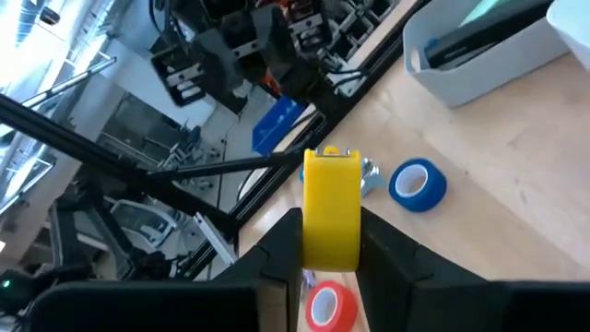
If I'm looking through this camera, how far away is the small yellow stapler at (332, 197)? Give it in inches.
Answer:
approx. 3.5 inches
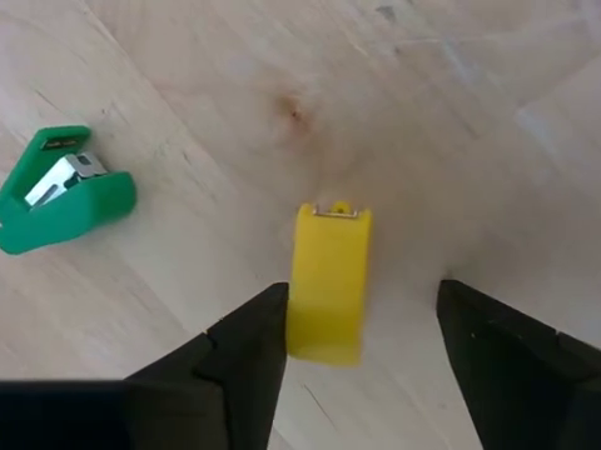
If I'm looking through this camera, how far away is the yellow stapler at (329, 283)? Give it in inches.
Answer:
approx. 3.5 inches
